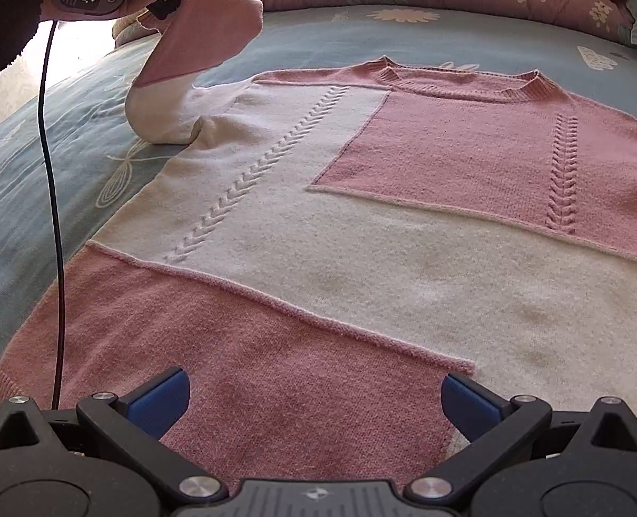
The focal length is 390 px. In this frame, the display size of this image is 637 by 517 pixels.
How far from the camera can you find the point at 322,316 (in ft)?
0.65

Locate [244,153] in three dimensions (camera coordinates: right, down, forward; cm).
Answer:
(-6.5, -9.3, 33.5)

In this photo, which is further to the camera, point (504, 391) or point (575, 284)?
point (575, 284)

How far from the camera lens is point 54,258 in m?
0.29

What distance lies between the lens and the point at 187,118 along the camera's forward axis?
389mm

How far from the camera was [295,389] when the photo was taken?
0.570ft

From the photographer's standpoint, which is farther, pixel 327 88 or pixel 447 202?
pixel 327 88

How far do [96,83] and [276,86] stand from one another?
0.58m

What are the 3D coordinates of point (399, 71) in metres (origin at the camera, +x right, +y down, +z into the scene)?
(0.096, -0.226, 0.429)

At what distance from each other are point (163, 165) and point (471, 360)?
32.7cm

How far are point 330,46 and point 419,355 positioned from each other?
1.767 feet

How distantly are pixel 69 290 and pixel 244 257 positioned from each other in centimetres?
14.1

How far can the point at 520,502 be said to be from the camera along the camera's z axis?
0.151ft

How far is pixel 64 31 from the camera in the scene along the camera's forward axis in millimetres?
1390

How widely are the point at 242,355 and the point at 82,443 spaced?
11.7 centimetres

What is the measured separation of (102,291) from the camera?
9.56 inches

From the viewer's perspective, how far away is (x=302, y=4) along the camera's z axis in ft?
2.89

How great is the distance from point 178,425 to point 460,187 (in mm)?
225

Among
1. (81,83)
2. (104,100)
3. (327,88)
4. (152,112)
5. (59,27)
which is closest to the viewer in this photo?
(152,112)

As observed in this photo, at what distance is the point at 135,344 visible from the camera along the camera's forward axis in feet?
0.68

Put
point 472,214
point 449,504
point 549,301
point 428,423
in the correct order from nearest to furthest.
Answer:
1. point 449,504
2. point 428,423
3. point 549,301
4. point 472,214

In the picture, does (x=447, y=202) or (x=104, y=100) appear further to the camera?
(x=104, y=100)

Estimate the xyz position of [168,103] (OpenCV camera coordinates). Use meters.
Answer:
(-0.154, -0.163, 0.366)
